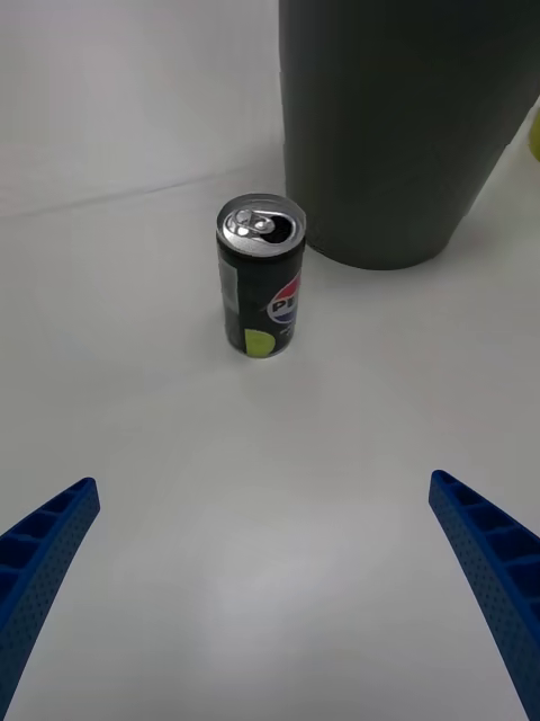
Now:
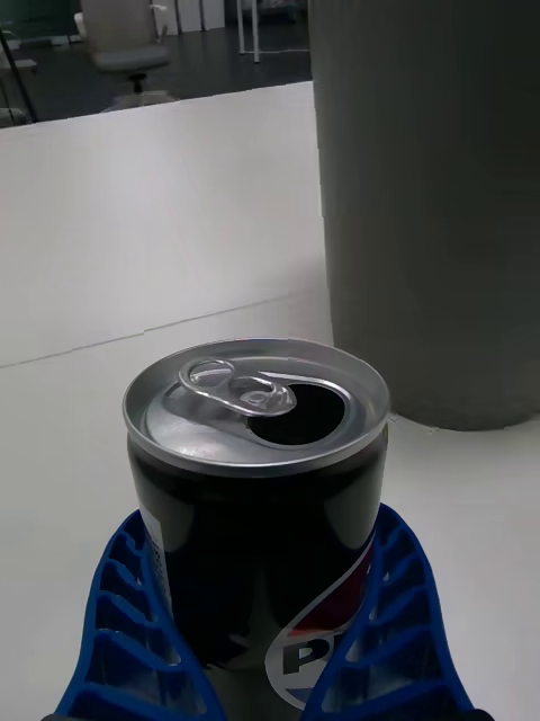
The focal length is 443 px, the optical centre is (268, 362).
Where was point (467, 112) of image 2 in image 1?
[373, 31]
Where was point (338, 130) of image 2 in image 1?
[293, 30]
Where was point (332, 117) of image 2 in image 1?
[290, 19]
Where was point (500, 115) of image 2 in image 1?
[391, 36]
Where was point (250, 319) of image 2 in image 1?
[222, 184]
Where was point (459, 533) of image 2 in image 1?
[359, 328]
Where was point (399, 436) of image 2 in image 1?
[329, 271]
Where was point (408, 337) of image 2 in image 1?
[337, 195]
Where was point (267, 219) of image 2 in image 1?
[237, 96]
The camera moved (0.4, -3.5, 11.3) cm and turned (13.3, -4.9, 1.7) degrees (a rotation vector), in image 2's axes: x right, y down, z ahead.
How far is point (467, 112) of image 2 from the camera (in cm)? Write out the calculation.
Match in image 1: (373, 31)
Lens distortion: small
With the camera's turn undone = (373, 31) rotated by (-13.3, 4.9, -1.7) degrees = (390, 162)
Disparity in x = 390 − 467 = -77 px
Pixels from centre = 390 − 268 = 122 px
Depth = (focal length × move right − pixels from centre × move ahead) ÷ disparity = (443 × 0.4 − 122 × 11.3) ÷ (-77) = (177.2 − 1378.6) ÷ (-77) = -1201.4 ÷ (-77) = 15.6 cm
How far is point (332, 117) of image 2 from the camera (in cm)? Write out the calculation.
Match in image 1: (290, 19)
Lens distortion: small
With the camera's turn undone = (290, 19) rotated by (-13.3, 4.9, -1.7) degrees = (315, 158)
Disparity in y = 158 − 117 = 41 px
Pixels from centre = 158 − 362 = -204 px
Depth = (focal length × move down − pixels from centre × move ahead) ÷ disparity = (443 × (-3.5) − (-204) × 11.3) ÷ 41 = (-1550.5 − (-2305.2)) ÷ 41 = 754.7 ÷ 41 = 18.4 cm
